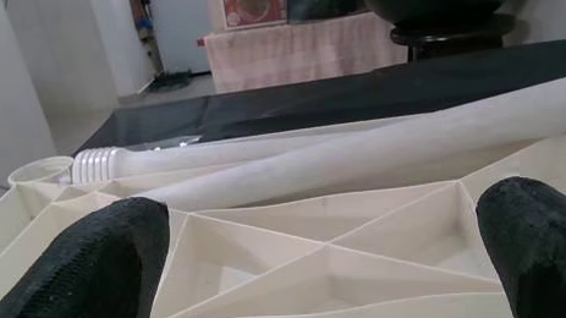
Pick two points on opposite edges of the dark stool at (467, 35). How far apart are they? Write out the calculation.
Physical size ≈ 19.2 cm
Edges: (401, 45), (511, 30)
Apparent size = √((511 − 401)² + (45 − 30)²) = 111 px
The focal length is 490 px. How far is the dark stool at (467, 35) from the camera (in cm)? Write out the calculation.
Depth = focal length × physical size / apparent size = 490 × 19.2 / 111 = 84.8 cm
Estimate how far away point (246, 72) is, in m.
1.204
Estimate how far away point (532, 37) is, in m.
0.998
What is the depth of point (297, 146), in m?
0.300
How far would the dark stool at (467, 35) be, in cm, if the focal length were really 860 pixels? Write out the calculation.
Depth = focal length × physical size / apparent size = 860 × 19.2 / 111 = 148.8 cm
